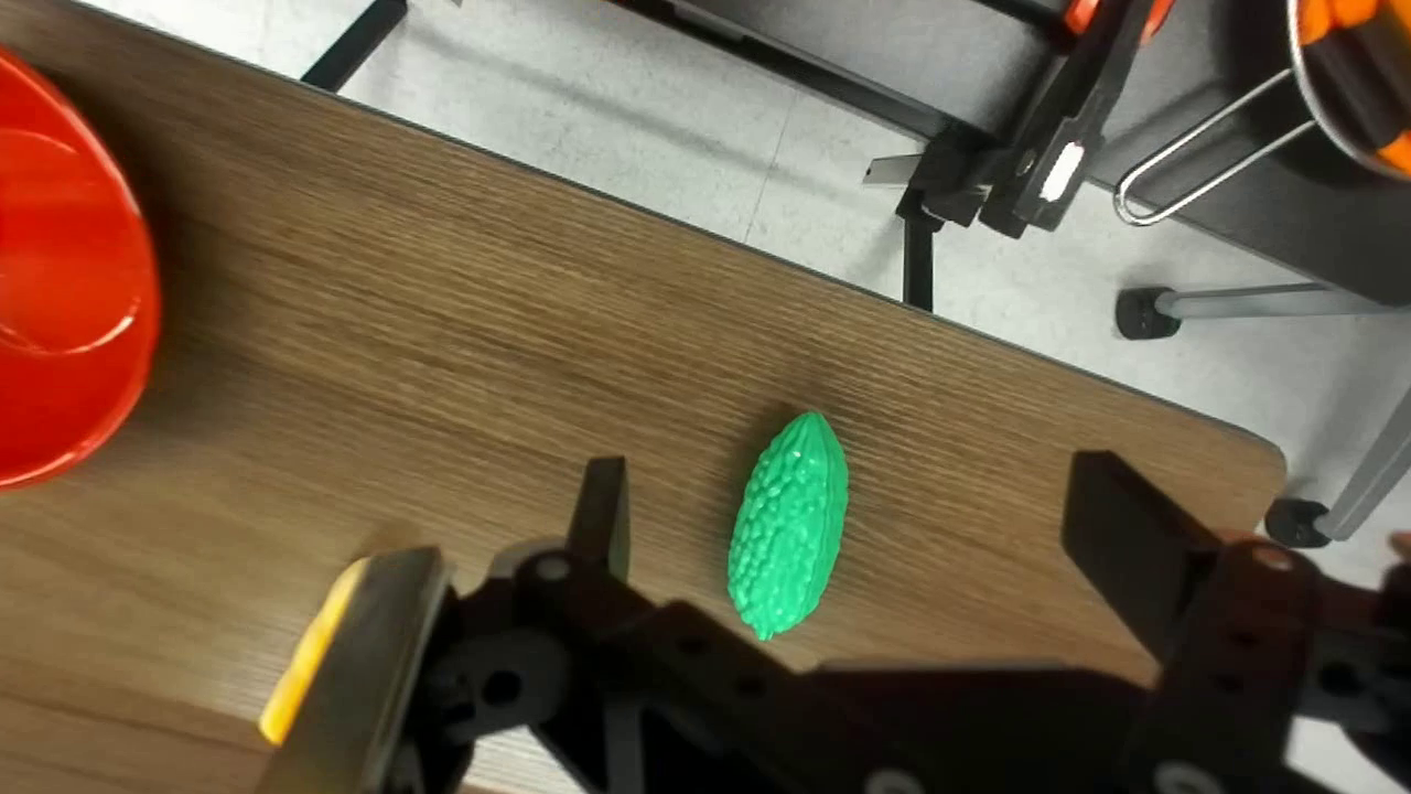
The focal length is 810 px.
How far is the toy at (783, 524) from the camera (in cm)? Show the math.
Actual size ≈ 4.4 cm
Edges: (736, 513), (841, 539)
Apparent size = √((841 - 736)² + (539 - 513)²) = 108 px
Distance = focal length · actual size / apparent size = 810 · 4.4 / 108 = 33.0 cm
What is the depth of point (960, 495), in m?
0.36
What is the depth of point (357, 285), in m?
0.33
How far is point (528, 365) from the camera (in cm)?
33.8
